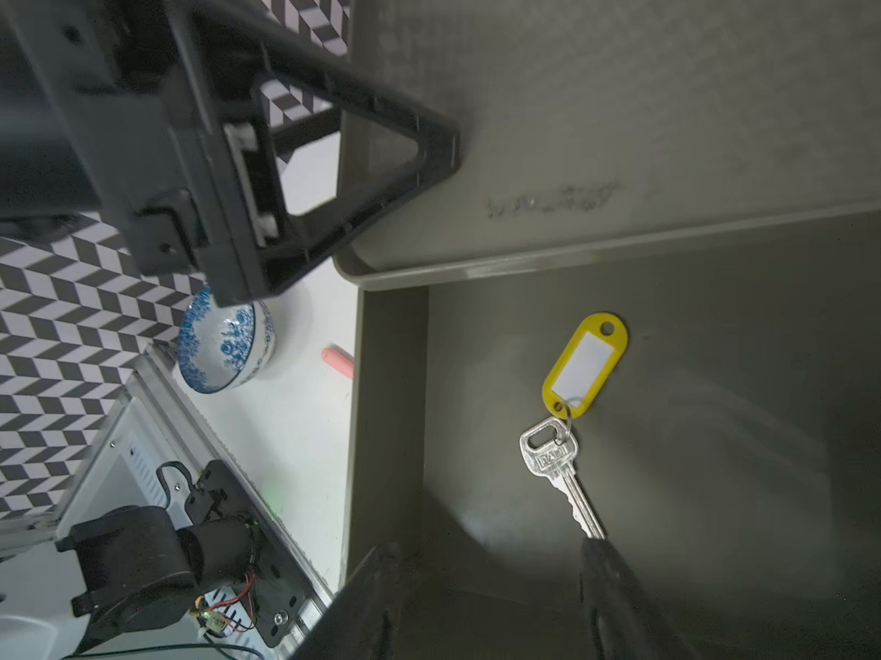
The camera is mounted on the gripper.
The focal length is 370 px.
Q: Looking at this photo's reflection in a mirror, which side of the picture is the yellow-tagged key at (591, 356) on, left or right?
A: left
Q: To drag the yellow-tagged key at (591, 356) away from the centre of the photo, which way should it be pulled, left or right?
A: right
